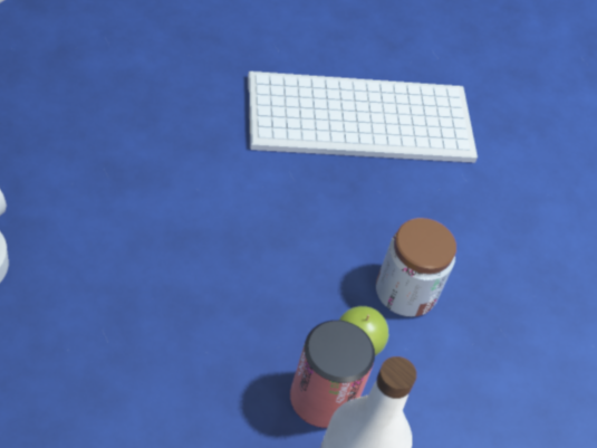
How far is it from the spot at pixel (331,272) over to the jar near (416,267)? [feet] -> 0.4 ft.
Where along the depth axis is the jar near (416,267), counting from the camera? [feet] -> 3.8 ft.
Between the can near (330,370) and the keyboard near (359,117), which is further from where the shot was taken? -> The keyboard.
